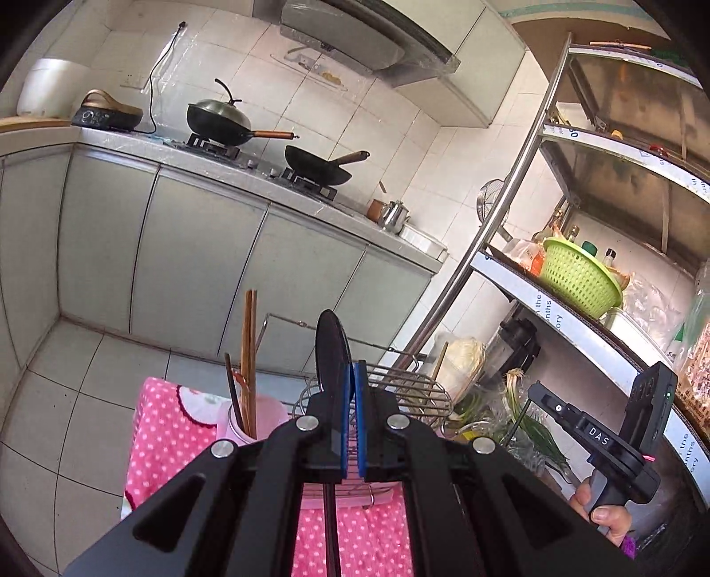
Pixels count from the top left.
the counter @ x=275, y=187 depth from viewpoint: 77.6 cm
the pink dotted cloth @ x=164, y=426 depth: 28.6 cm
the green basket @ x=577, y=275 depth value: 35.3 cm
depth to pixel x=216, y=462: 5.9 cm
pixel x=429, y=262 depth value: 116.1 cm
estimated depth of pixel x=118, y=323: 77.5 cm
the black spoon @ x=332, y=351 depth (from camera): 13.5 cm
distance from camera to the pink holder @ x=253, y=417: 23.0 cm
